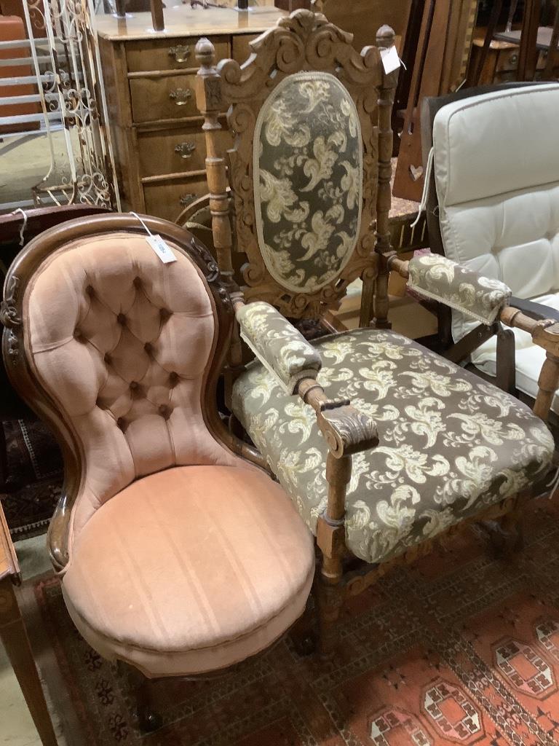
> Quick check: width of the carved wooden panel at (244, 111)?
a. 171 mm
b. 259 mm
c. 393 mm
c.
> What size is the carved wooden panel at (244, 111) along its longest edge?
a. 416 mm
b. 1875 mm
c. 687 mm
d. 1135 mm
c.
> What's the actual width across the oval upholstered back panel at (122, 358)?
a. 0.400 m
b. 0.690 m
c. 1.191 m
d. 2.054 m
a.
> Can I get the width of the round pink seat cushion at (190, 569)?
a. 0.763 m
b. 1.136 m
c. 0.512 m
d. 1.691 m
c.
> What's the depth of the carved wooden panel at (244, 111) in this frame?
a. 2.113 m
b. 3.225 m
a.
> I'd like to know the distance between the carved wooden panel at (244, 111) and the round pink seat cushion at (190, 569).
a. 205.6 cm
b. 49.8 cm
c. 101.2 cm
c.
